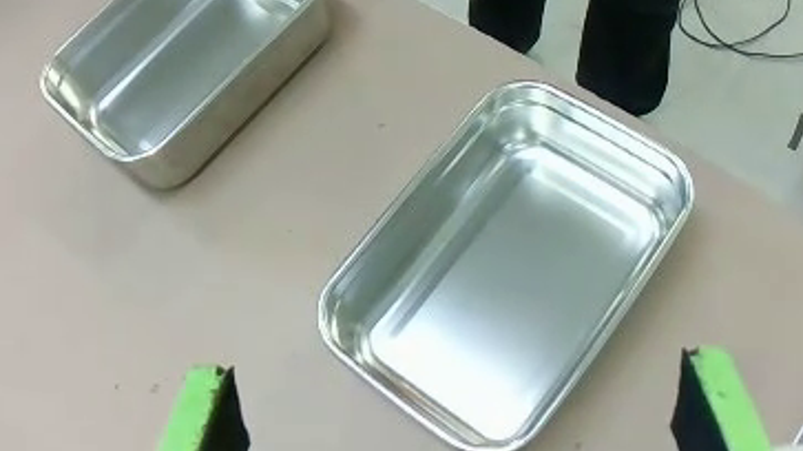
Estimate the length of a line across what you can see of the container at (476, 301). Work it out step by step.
Actual size ≈ 18.8 cm
Opposite edges: (399, 403), (611, 120)
Size in the image = √((611 - 399)² + (403 - 120)²) = 354 px
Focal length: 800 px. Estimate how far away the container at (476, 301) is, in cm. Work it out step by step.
Depth = focal length · actual size / size in the image = 800 · 18.8 / 354 = 42.5 cm
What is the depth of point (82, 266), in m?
0.478
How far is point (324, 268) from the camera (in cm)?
45.6
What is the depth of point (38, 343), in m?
0.454
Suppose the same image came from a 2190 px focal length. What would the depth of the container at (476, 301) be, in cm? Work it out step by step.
Depth = focal length · actual size / size in the image = 2190 · 18.8 / 354 = 116.3 cm
